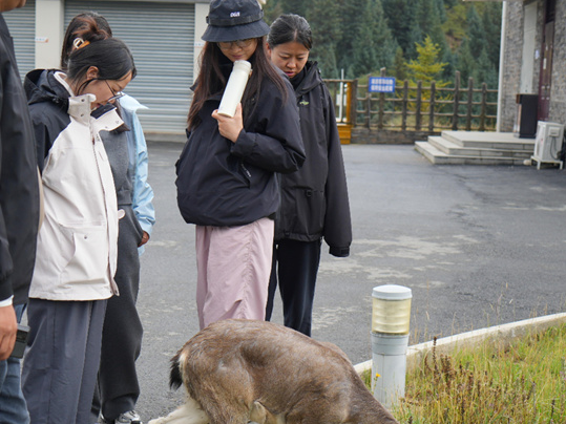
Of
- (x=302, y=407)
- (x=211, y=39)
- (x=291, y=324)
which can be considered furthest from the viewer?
(x=291, y=324)

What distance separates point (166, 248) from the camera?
34.5 feet

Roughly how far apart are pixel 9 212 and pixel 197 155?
1.96 m

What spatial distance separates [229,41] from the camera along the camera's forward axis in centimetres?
438

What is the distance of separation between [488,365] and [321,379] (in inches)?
87.5

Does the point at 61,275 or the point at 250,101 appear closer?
the point at 61,275

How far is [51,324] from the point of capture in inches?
151

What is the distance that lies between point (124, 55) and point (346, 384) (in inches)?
63.0

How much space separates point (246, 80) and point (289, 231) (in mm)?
1007

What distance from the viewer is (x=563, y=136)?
73.3ft

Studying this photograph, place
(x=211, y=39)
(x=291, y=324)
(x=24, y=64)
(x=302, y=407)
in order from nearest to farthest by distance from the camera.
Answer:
1. (x=302, y=407)
2. (x=211, y=39)
3. (x=291, y=324)
4. (x=24, y=64)

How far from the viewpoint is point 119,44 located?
403 centimetres

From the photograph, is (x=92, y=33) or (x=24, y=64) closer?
(x=92, y=33)

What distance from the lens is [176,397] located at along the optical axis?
559 cm

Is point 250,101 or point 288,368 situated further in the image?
point 250,101

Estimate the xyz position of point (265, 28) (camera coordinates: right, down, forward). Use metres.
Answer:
(-0.08, -0.82, 4.42)

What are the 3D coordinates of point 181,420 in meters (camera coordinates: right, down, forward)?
(-0.41, 0.84, 3.96)

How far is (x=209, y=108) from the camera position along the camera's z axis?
4576mm

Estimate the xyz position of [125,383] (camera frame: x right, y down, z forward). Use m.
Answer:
(-0.80, 0.87, 4.93)

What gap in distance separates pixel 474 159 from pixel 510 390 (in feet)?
62.8

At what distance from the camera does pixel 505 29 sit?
31.6m

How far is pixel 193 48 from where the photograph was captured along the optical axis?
28.3m

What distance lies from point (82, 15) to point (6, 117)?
2.79 meters
